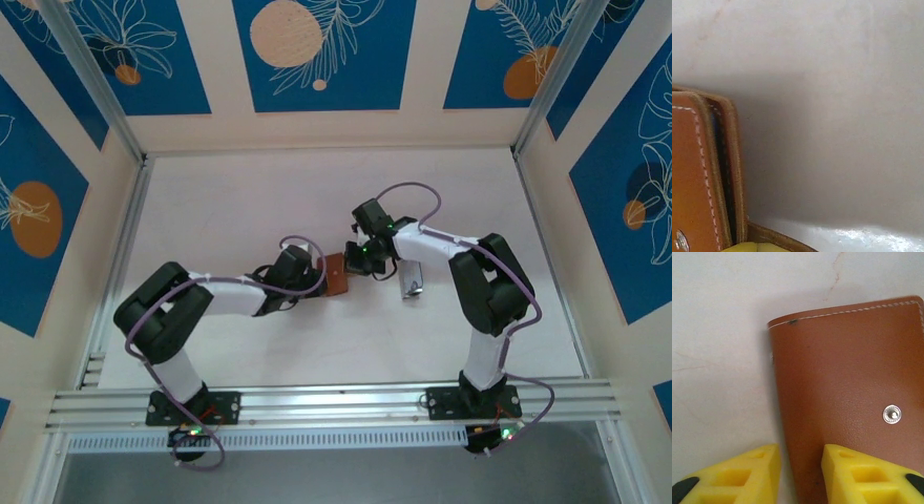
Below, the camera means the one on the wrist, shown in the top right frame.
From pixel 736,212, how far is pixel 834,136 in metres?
Roughly 0.039 meters.
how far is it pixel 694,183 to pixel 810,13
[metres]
I get 0.062 meters.
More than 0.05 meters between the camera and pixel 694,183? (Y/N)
Y
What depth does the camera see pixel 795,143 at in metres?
Somewhere near 0.108 meters.
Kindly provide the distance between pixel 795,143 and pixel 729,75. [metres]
My estimate is 0.033 meters.
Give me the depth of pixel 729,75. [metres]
Depth: 0.110 meters.
